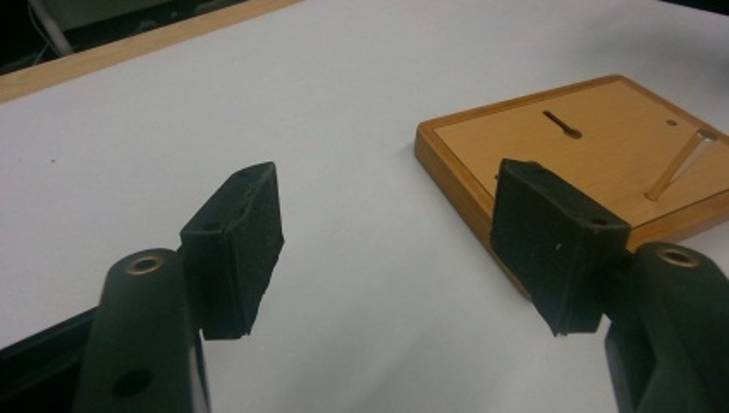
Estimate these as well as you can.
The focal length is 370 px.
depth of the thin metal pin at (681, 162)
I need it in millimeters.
About 185 millimeters.
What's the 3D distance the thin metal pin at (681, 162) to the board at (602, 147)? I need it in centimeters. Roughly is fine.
The distance is about 4 centimeters.
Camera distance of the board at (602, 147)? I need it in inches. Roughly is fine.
I'd estimate 9 inches.
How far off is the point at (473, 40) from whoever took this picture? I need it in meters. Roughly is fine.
0.36 meters from the camera.
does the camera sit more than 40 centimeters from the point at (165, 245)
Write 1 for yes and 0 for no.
0
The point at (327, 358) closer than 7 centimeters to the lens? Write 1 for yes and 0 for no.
0
